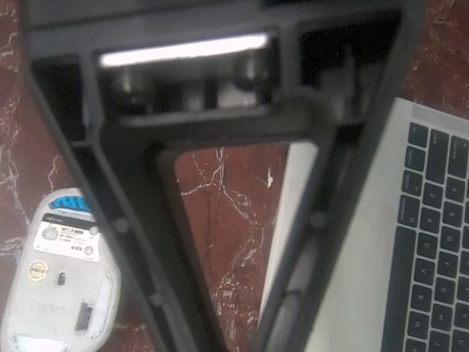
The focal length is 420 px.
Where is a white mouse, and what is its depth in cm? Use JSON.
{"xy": [56, 307], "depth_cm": 24.9}
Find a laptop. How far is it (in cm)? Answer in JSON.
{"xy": [446, 332], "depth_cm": 31.7}
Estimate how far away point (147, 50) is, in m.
0.064
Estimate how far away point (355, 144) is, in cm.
6.6
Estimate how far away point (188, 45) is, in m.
0.062
